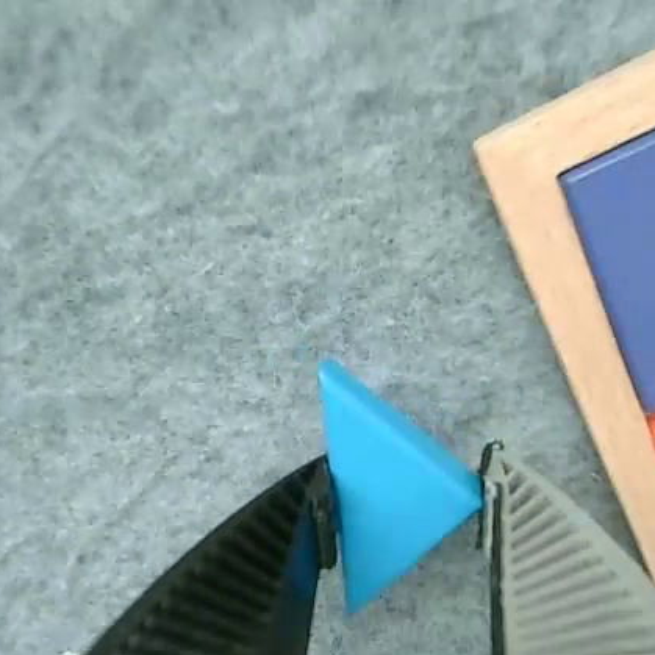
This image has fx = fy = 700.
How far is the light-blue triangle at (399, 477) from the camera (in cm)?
12.9
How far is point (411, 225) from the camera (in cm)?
12.7
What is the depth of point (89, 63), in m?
0.117
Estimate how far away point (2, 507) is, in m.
0.155
